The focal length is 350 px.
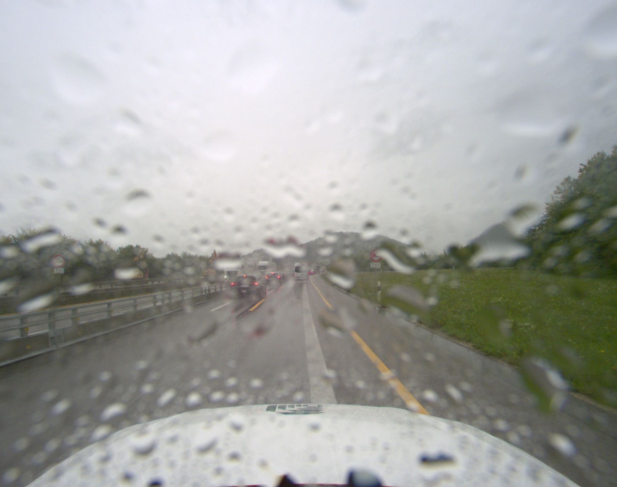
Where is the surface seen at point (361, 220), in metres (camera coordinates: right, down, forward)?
(3.02, -1.28, 20.83)

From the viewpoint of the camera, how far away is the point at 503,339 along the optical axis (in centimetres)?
735

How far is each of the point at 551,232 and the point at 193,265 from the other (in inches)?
1502

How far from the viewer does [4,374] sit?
19.0ft

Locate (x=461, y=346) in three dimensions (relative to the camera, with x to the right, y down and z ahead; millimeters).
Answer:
(3165, 2145, 7341)

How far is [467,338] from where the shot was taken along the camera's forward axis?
7859mm

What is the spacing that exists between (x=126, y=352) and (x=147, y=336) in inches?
49.6

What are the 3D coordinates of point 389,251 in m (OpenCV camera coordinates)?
(4.60, 0.51, 20.52)

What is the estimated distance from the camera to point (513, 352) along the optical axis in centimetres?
622

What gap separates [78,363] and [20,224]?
51.3ft

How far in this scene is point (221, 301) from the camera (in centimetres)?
1859

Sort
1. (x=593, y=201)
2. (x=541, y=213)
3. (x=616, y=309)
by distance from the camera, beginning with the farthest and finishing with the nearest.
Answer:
(x=541, y=213)
(x=593, y=201)
(x=616, y=309)

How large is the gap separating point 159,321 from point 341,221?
474 inches

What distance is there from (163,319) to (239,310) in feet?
19.2

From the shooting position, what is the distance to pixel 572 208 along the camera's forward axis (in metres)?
39.2

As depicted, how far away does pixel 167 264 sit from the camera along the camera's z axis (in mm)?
13823

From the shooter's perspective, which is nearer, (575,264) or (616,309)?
(616,309)

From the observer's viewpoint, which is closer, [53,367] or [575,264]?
[53,367]

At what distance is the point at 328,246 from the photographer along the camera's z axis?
68.5ft

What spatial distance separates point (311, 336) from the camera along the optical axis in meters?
8.21

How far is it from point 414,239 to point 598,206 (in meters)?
20.6

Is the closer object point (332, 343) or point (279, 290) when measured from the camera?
point (332, 343)

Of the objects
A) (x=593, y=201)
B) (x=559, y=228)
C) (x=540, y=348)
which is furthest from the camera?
(x=559, y=228)
